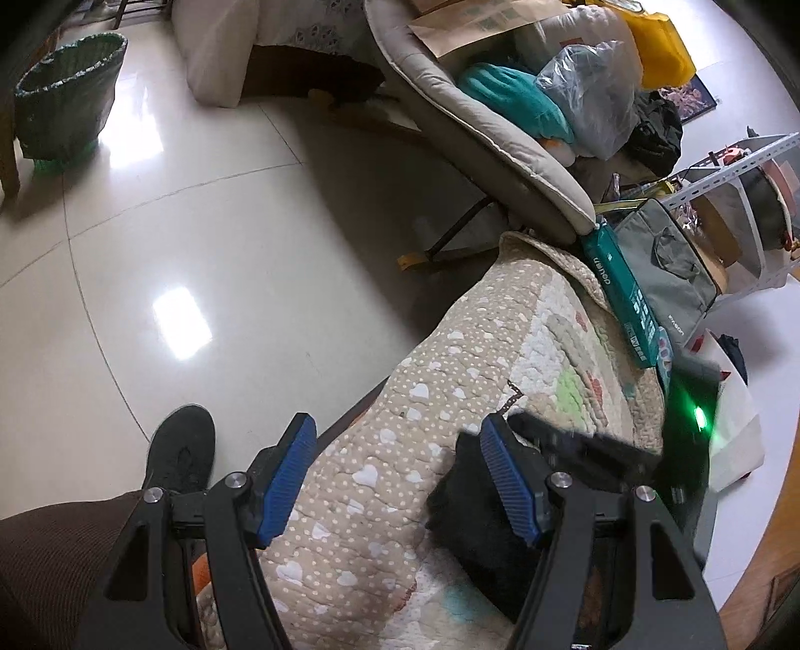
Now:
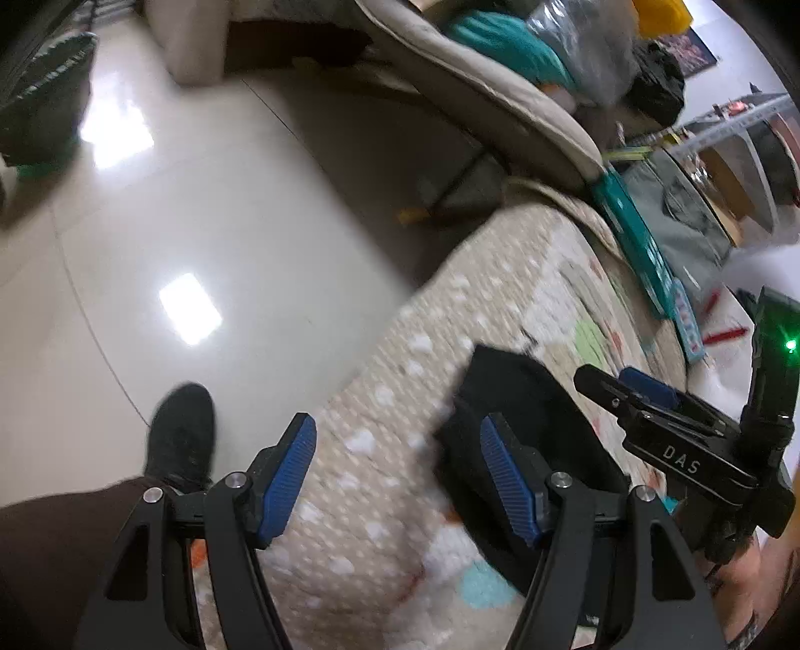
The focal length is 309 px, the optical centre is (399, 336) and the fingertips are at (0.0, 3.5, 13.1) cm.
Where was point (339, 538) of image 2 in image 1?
[346, 555]
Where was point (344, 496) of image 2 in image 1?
[350, 520]
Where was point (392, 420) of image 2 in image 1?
[393, 458]
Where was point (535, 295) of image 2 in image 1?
[522, 349]
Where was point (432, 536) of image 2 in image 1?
[424, 556]
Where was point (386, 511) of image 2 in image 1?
[386, 534]
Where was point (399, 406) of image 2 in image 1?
[399, 445]
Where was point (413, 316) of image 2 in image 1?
[413, 367]
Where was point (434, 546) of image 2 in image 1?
[425, 565]
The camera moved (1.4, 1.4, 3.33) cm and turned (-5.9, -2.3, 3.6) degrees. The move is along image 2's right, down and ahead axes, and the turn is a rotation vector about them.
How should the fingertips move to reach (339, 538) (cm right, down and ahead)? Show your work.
Match in image 1: (346, 555)
Lens distortion: noticeable, but triangulation still works here
With the camera's turn undone = (346, 555) rotated by (5.9, 2.3, -3.6) degrees = (374, 512)
Shift in x = 374 - 339 = 35 px
Pixels from centre = 374 - 399 = -25 px
Depth = (focal length * move right - pixels from centre * move ahead) / shift = (309 * 1.4 - (-25) * 3.33) / 35 = (432.6 - (-83.25)) / 35 = 515.85 / 35 = 14.7 cm
Right of the camera ~ -3.4 cm
Down from the camera ~ 11.6 cm
Offset = (right, down, depth) - fingertips = (-3.4, 11.6, 14.7) - (0.0, 3.5, 13.1) = (-3.4, 8.1, 1.6) cm
Between the fingers? no
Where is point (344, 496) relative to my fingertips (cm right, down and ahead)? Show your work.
Match in image 1: (350, 520)
Lens distortion: noticeable, but triangulation still works here
With the camera's turn undone = (350, 520) rotated by (5.9, 2.3, -3.6) degrees = (375, 481)
Shift in x = 375 - 344 = 31 px
Pixels from centre = 375 - 399 = -24 px
Depth = (focal length * move right - pixels from centre * move ahead) / shift = (309 * 1.4 - (-24) * 3.33) / 31 = (432.6 - (-79.92)) / 31 = 512.52 / 31 = 16.5 cm
Right of the camera ~ -3.3 cm
Down from the camera ~ 9.6 cm
Offset = (right, down, depth) - fingertips = (-3.3, 9.6, 16.5) - (0.0, 3.5, 13.1) = (-3.3, 6.1, 3.4) cm
Between the fingers? no
